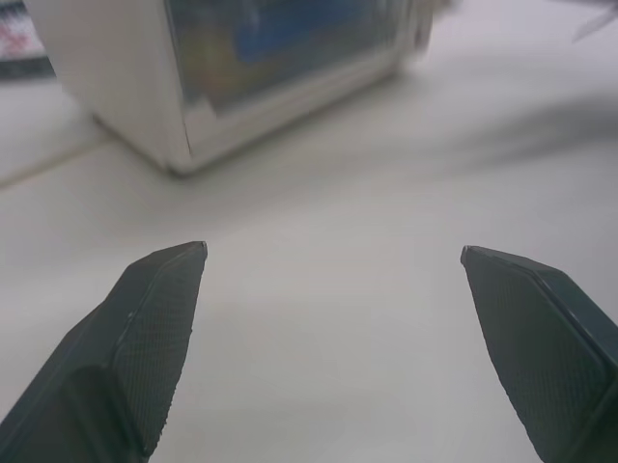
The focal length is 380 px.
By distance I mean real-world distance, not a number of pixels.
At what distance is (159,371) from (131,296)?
0.01 metres

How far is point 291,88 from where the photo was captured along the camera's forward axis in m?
0.29

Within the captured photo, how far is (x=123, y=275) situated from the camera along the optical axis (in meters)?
0.07

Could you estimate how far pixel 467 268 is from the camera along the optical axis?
0.328 feet

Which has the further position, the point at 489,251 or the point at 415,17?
the point at 415,17

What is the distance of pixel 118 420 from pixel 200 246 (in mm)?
46

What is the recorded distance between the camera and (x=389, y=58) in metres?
0.36

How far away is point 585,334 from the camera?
0.200 ft

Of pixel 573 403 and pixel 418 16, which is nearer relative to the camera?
pixel 573 403

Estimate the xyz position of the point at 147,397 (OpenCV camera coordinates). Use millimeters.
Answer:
(-28, 29, 66)

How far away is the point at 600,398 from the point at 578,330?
0.01m

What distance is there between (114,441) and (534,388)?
0.247 ft

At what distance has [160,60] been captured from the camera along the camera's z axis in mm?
209

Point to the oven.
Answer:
[125, 88]

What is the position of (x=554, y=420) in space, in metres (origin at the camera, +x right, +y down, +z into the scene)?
(0.043, 0.033, 0.066)

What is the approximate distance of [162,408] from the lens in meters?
0.07

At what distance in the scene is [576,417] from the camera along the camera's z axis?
62mm

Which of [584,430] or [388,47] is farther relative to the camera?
[388,47]
